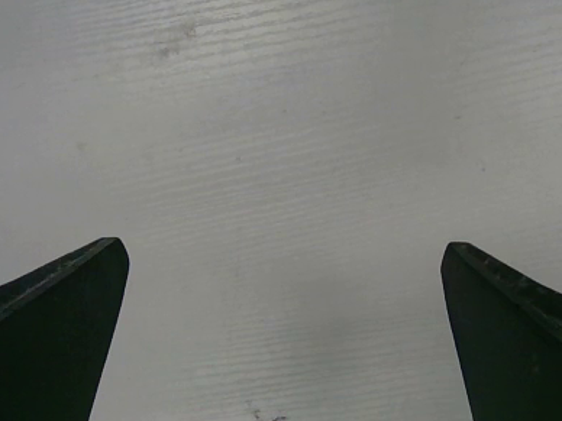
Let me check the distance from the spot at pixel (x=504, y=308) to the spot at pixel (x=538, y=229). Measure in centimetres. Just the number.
17.1

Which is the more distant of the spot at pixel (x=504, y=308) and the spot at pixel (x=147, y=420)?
spot at pixel (x=147, y=420)

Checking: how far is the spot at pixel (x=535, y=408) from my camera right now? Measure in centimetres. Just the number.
9.1

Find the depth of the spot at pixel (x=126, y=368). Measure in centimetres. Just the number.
28.7

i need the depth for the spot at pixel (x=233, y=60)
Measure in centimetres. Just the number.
26.0

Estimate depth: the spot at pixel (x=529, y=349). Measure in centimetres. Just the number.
9.3

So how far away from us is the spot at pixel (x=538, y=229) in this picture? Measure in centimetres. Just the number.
25.7

